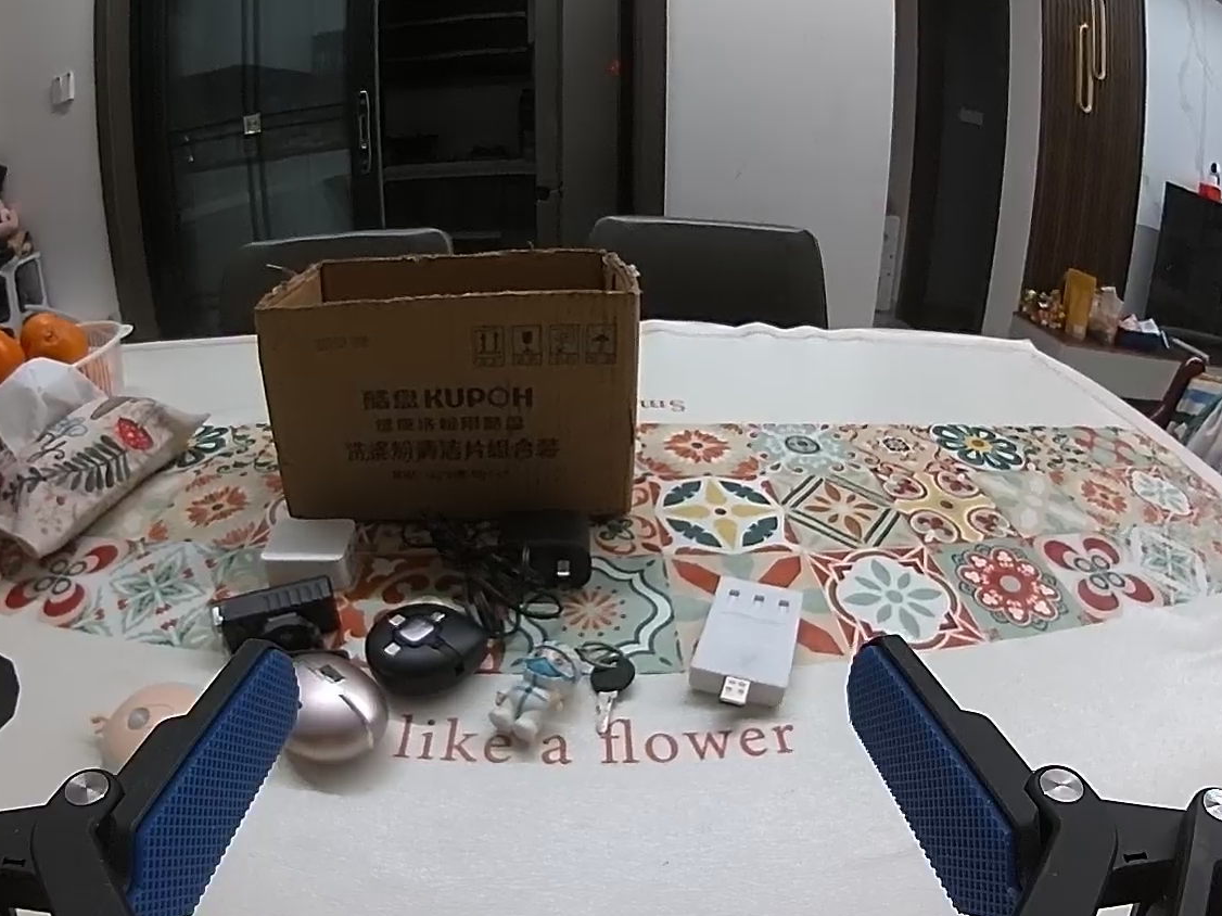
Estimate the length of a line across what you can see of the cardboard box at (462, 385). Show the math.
Actual span ≈ 22.8 cm
Endpoints: (265, 391), (637, 380)
Apparent span = √((637 − 265)² + (391 − 380)²) = 372 px
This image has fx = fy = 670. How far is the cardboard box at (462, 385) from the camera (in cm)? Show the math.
Depth = focal length × actual span / apparent span = 670 × 22.8 / 372 = 41.1 cm
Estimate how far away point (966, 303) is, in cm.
286.9
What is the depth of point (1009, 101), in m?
2.18
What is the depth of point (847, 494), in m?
0.46
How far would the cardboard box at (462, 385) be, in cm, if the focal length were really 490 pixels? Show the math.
Depth = focal length × actual span / apparent span = 490 × 22.8 / 372 = 30.0 cm
